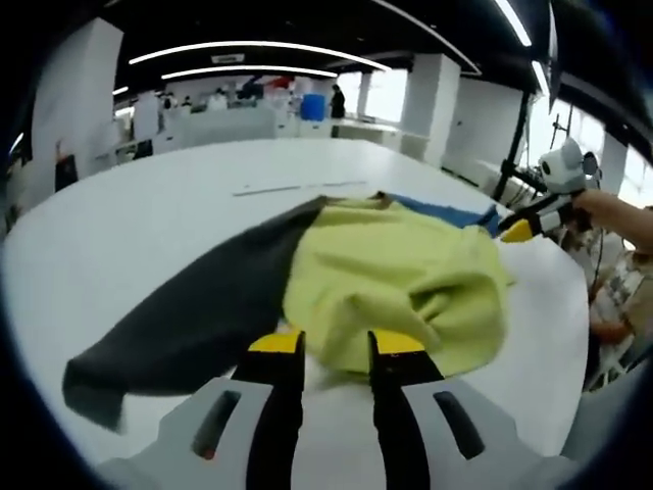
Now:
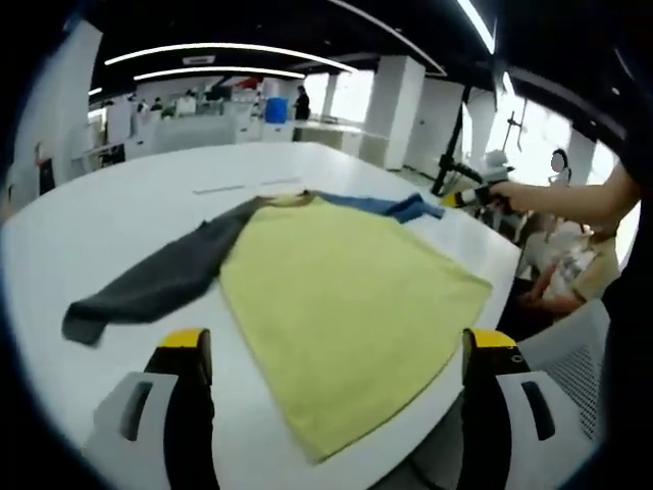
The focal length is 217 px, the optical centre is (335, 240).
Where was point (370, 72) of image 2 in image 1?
[404, 71]
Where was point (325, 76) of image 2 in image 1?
[358, 74]
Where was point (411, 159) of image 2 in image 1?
[450, 161]
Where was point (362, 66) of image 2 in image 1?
[396, 65]
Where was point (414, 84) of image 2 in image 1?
[450, 83]
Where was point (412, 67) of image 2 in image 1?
[448, 66]
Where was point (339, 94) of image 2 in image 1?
[373, 93]
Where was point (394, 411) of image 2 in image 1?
out of view
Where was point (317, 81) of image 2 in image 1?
[350, 80]
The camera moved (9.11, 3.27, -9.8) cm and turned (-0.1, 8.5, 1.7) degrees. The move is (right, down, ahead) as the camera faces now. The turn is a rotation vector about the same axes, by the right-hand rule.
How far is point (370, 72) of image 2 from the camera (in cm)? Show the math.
Same point in image 1: (404, 71)
Lens distortion: too large to triangulate
Depth by eye ≈ 431.5 cm
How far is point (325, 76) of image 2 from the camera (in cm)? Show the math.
Same point in image 1: (358, 74)
Lens distortion: too large to triangulate
Depth by eye ≈ 513.9 cm
